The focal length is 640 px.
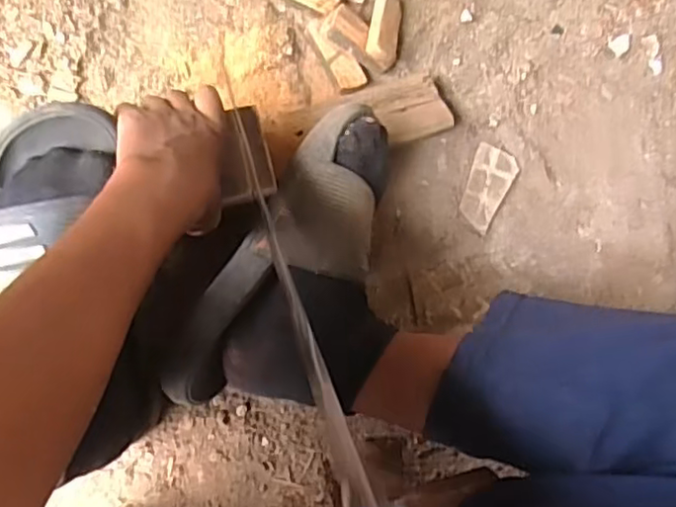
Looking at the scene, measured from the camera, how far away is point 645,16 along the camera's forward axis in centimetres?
62.2

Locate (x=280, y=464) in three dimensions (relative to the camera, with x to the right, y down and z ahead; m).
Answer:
(-0.049, 0.178, 0.532)

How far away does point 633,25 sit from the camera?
0.620m

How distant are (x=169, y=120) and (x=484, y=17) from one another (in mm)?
344

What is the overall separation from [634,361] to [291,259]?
0.236 metres

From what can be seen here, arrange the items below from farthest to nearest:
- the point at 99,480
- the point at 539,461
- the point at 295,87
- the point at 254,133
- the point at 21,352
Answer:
the point at 295,87 → the point at 99,480 → the point at 254,133 → the point at 539,461 → the point at 21,352

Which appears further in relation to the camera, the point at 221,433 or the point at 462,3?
the point at 462,3

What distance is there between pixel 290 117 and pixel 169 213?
9.20 inches

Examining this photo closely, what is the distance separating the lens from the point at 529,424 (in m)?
0.385

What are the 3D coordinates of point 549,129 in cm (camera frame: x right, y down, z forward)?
(20.0, -11.6, 61.9)

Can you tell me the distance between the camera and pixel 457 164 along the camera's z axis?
59.9 cm

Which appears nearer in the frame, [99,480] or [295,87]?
[99,480]

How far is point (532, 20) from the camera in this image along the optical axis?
0.622 meters

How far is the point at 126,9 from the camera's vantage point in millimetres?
559

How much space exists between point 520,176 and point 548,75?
103 millimetres

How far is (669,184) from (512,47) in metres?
0.201

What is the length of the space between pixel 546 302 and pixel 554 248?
0.151m

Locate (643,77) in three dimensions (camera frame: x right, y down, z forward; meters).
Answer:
(0.296, -0.170, 0.640)

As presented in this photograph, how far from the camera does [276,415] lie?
53.6cm

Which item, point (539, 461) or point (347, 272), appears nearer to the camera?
point (539, 461)

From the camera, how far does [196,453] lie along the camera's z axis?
52.7 cm

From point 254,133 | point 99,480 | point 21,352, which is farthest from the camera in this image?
point 99,480

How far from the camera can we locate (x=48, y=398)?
0.234 m
